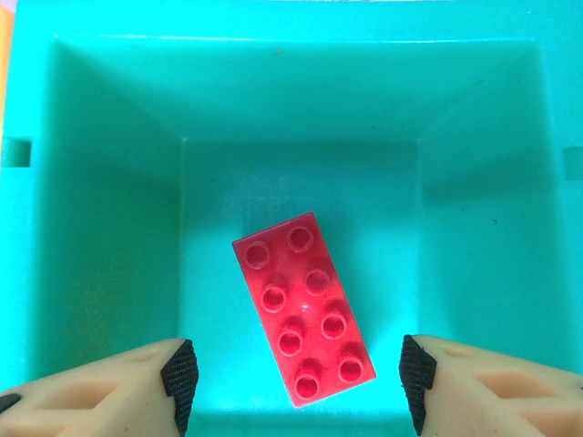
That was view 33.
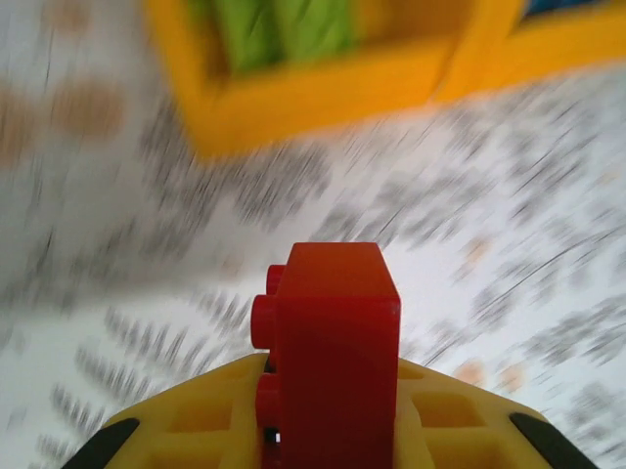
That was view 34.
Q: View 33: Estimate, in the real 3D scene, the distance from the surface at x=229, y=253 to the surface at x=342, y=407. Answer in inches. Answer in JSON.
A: {"answer_in": 3.3}
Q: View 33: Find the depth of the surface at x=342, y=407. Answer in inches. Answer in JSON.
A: {"answer_in": 6.1}
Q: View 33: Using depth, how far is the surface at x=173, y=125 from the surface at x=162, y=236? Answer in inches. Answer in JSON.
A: {"answer_in": 1.8}
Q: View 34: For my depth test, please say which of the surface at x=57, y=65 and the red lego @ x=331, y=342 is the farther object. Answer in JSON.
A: {"answer": "surface at x=57, y=65"}
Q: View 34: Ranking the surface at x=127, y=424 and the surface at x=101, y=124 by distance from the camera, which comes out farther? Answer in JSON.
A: {"answer": "surface at x=101, y=124"}
